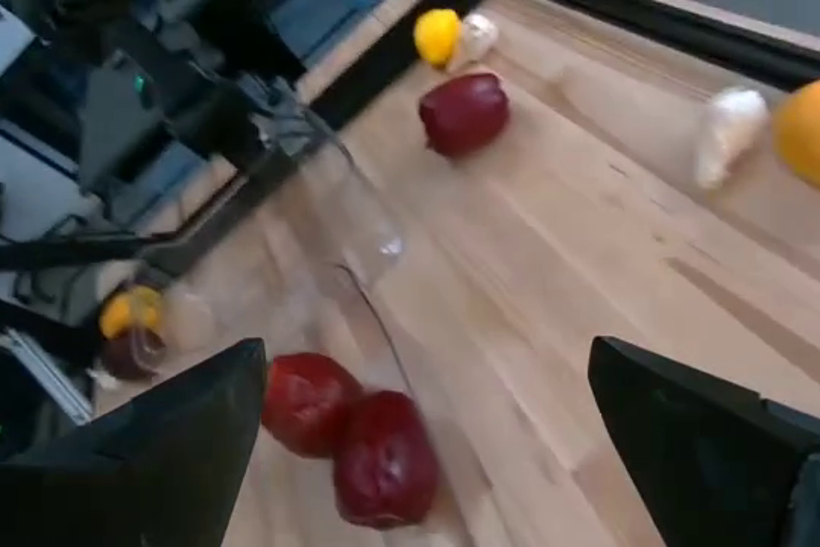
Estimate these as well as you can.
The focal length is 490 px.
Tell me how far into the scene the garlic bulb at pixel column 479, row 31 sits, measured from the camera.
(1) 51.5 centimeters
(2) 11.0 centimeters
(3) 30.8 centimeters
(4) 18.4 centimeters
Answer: (1)
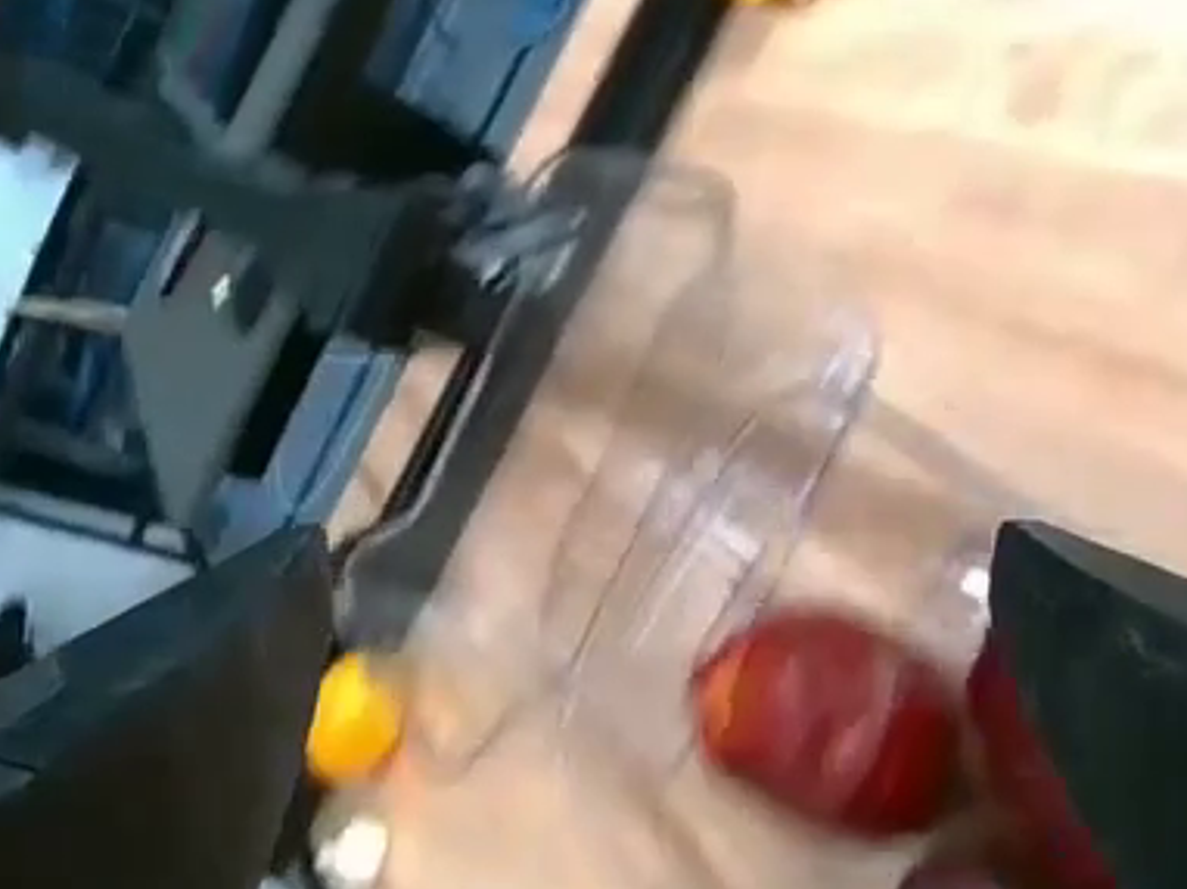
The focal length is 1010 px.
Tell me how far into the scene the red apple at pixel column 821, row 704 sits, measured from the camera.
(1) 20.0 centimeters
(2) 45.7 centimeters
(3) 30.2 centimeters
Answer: (3)
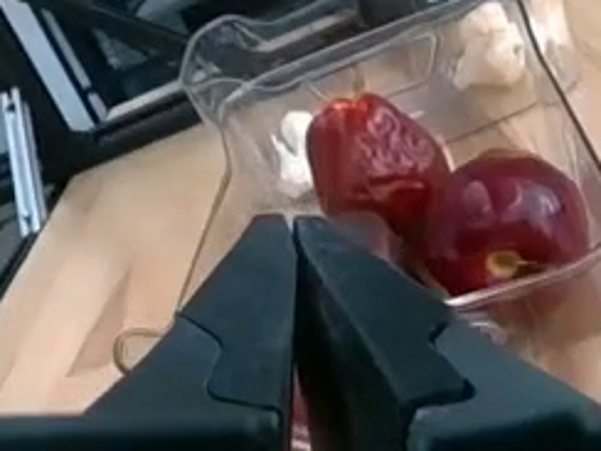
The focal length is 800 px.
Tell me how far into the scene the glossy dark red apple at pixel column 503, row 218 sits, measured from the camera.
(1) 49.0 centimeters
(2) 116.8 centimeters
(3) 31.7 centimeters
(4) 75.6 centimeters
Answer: (3)
